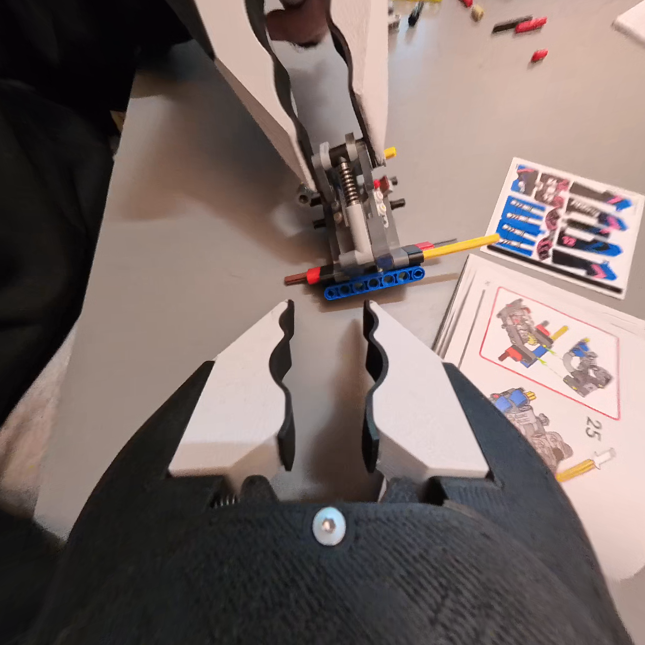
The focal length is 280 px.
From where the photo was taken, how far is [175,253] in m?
0.190

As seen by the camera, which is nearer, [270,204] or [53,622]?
[53,622]

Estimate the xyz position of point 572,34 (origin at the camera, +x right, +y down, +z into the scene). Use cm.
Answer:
(20.0, -22.9, 22.7)

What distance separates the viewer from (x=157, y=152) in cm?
21.6

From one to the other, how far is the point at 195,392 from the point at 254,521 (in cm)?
4.3

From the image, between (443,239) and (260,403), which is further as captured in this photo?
(443,239)

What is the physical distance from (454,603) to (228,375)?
7.2 centimetres

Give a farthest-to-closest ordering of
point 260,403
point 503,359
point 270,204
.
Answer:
point 270,204, point 503,359, point 260,403

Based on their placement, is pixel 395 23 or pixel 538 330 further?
pixel 395 23

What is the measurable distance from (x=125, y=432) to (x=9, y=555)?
2.54 inches

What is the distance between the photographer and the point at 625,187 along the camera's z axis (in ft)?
0.607

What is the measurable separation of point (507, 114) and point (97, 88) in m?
0.333

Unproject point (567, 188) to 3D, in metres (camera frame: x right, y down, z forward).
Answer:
(0.164, -0.089, 0.188)

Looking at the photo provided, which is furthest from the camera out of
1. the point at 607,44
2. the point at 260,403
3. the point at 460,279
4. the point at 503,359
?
the point at 607,44

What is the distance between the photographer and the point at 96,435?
15.8 centimetres

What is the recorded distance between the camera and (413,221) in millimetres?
187

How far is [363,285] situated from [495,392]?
84mm

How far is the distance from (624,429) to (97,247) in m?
0.312

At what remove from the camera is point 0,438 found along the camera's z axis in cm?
20.0

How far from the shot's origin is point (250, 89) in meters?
0.119

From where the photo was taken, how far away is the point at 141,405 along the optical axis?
0.531ft

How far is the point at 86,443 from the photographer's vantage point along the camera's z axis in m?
0.157

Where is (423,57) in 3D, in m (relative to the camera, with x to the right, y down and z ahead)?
(0.081, -0.211, 0.229)
